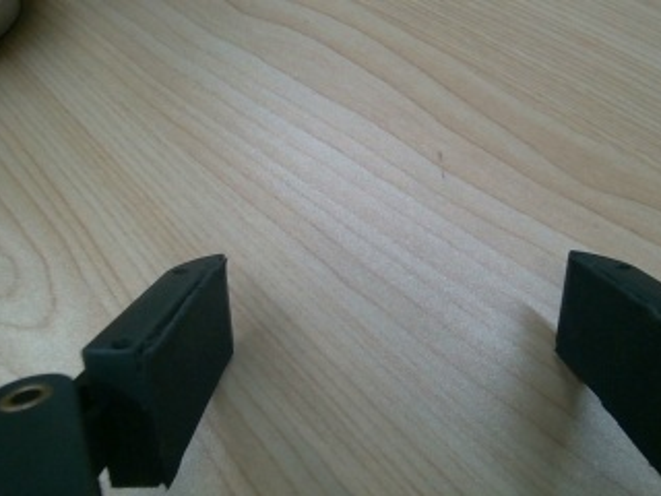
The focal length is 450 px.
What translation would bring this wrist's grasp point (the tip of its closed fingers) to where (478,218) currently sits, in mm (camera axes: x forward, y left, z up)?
(6, -24, 14)

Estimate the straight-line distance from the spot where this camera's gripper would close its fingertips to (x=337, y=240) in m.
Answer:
0.017

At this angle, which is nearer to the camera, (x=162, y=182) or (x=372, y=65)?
(x=162, y=182)

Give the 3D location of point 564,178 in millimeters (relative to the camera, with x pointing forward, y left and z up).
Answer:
(123, -66, 20)

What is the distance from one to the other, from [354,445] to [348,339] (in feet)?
0.074

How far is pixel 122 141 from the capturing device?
137mm

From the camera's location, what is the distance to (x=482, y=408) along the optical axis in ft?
0.310

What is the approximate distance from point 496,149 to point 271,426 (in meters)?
0.096

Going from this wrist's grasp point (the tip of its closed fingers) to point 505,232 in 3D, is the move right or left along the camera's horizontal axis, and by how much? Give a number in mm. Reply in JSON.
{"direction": "right", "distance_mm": 30}

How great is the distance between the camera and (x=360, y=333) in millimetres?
104

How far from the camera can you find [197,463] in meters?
0.093

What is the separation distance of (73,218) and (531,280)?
12.1 cm

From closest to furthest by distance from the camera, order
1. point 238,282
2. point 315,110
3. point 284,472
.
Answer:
point 284,472 < point 238,282 < point 315,110

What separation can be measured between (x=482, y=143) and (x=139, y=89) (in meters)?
0.109

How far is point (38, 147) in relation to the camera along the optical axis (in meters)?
0.137

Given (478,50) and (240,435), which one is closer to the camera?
(240,435)

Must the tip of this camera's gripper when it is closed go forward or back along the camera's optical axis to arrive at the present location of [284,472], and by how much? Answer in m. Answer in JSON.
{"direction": "back", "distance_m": 0.021}

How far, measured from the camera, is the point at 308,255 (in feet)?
0.378

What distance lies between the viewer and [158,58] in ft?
0.507

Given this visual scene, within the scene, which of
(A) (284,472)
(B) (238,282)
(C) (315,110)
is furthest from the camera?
(C) (315,110)

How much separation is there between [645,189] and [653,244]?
1.8 cm

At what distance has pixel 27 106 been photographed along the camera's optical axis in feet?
0.478

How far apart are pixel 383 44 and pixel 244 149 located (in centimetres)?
6.4

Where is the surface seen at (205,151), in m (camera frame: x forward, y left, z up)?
(0.133, 0.036, 0.028)

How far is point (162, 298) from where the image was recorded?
7.2cm

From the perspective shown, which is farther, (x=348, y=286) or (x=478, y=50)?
(x=478, y=50)

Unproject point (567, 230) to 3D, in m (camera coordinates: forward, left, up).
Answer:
(0.115, -0.063, 0.005)
